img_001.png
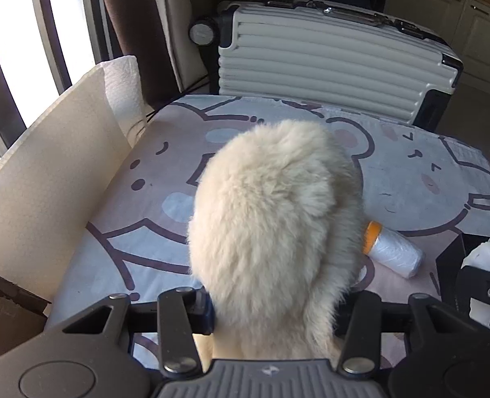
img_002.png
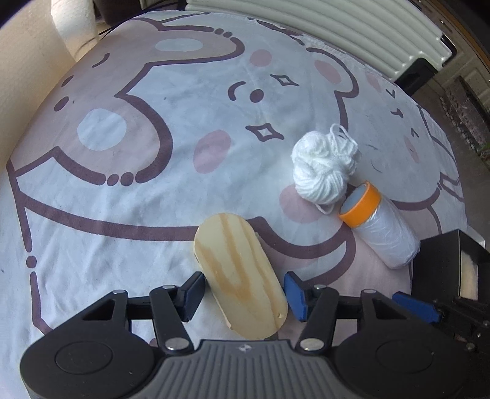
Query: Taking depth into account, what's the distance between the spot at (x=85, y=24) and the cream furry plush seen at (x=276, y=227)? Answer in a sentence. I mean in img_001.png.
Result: A straight line from the spot at (x=85, y=24) to the cream furry plush seen at (x=276, y=227) would be 60.3 cm long.
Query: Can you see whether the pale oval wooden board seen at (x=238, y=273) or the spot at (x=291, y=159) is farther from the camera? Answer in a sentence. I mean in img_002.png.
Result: Given the pale oval wooden board seen at (x=238, y=273) and the spot at (x=291, y=159), the farther one from the lens is the spot at (x=291, y=159).
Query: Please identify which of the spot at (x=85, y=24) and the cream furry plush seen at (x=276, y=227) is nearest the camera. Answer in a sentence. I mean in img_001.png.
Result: Of the spot at (x=85, y=24) and the cream furry plush seen at (x=276, y=227), nearest the camera position is the cream furry plush seen at (x=276, y=227).
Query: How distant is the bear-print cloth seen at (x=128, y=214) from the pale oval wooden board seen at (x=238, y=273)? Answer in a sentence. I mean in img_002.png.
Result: distance from the pale oval wooden board seen at (x=238, y=273) to the bear-print cloth seen at (x=128, y=214) is roughly 9.9 cm
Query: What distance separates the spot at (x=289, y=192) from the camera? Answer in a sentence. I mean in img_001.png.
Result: Along the camera's viewing axis, the spot at (x=289, y=192) is 11.1 cm out.
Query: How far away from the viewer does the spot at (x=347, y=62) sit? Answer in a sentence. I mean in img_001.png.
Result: The spot at (x=347, y=62) appears at a camera distance of 49.7 cm.
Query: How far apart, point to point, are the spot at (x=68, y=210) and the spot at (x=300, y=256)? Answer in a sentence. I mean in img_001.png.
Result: The spot at (x=68, y=210) and the spot at (x=300, y=256) are 40.8 cm apart.
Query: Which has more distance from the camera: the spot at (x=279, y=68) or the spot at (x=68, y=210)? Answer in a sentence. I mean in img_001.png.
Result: Comparing the spot at (x=279, y=68) and the spot at (x=68, y=210), the more distant object is the spot at (x=279, y=68).
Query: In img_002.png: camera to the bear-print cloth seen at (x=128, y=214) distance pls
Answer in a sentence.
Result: The distance from the camera to the bear-print cloth seen at (x=128, y=214) is 16.5 cm.
